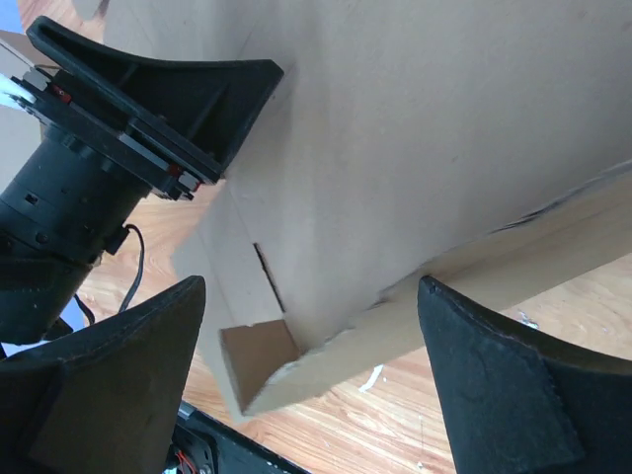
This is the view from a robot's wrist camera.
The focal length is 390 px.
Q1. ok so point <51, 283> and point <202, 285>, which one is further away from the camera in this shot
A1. Point <51, 283>.

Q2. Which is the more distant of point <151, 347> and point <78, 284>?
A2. Point <78, 284>.

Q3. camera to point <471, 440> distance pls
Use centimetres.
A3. 9.9 cm.

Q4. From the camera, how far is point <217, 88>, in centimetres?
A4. 20.9 cm.

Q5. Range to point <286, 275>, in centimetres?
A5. 29.5 cm.

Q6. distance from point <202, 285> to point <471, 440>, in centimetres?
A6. 10.4 cm.

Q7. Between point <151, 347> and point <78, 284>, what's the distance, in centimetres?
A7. 14.1 cm.

